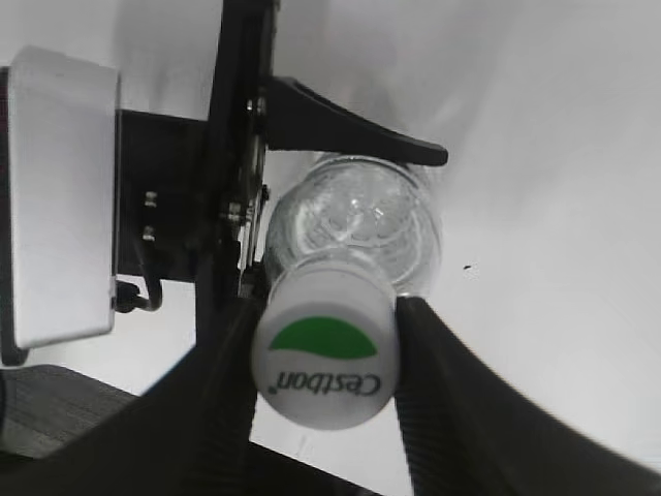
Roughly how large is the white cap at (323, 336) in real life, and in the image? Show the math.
Real span ≈ 3.6 cm
Edges: (320, 260), (328, 430)
Span in the image = √((328 − 320)² + (430 − 260)²) = 170 px
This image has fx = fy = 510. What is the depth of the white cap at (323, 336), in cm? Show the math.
Depth = focal length × real span / span in the image = 510 × 3.6 / 170 = 10.8 cm
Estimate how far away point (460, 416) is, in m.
0.073
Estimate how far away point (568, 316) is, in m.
0.268
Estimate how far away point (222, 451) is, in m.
0.085
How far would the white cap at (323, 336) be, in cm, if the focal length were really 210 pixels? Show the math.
Depth = focal length × real span / span in the image = 210 × 3.6 / 170 = 4.4 cm
